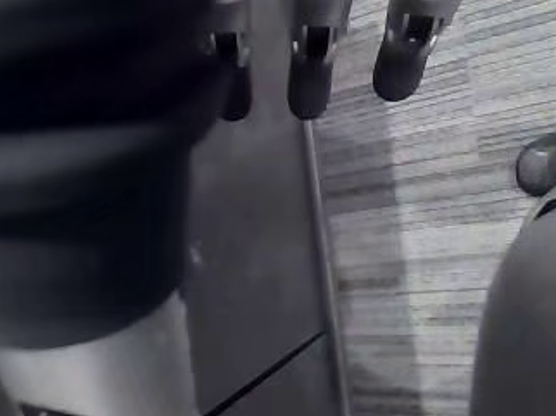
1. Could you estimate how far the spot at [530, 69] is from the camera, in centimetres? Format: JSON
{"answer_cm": 57.5}
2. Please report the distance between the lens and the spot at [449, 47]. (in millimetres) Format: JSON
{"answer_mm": 608}
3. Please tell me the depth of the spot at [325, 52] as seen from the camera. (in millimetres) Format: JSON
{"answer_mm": 172}
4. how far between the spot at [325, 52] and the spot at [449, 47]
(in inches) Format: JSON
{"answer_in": 19.2}
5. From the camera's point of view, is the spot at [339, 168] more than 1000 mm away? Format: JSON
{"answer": false}
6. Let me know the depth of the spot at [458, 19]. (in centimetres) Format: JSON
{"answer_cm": 60.3}
